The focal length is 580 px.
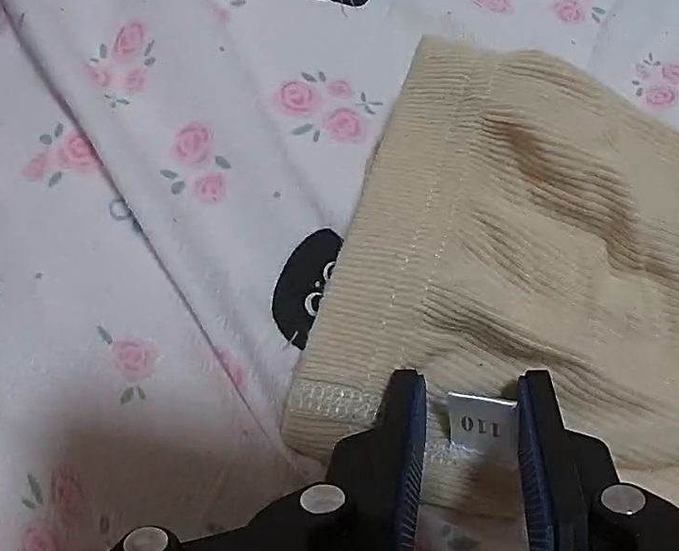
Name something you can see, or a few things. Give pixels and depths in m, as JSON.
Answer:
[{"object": "white size label", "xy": [481, 428], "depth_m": 0.116}, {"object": "pink cat-print bed sheet", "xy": [80, 191], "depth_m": 0.135}, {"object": "beige ribbed garment", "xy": [644, 285], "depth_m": 0.132}]

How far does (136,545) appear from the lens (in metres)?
0.074

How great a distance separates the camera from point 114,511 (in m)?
0.106

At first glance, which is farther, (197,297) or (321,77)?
(321,77)

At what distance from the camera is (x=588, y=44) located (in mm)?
187

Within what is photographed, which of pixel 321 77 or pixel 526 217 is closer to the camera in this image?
pixel 526 217

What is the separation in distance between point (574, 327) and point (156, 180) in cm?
10.5

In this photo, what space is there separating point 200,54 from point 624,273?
0.129m

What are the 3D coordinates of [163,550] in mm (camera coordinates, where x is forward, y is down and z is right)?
(73, 39, -27)

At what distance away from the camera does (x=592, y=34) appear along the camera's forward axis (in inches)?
7.43

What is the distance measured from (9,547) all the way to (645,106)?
0.229 m

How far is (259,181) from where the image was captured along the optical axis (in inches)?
5.50

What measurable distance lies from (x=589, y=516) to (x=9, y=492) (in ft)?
0.371

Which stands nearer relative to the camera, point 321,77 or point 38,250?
point 38,250

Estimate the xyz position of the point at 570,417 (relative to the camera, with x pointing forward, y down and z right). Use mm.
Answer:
(119, 32, 50)

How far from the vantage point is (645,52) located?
18.6 centimetres

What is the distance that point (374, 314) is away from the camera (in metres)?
0.123

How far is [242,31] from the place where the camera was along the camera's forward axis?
0.544ft
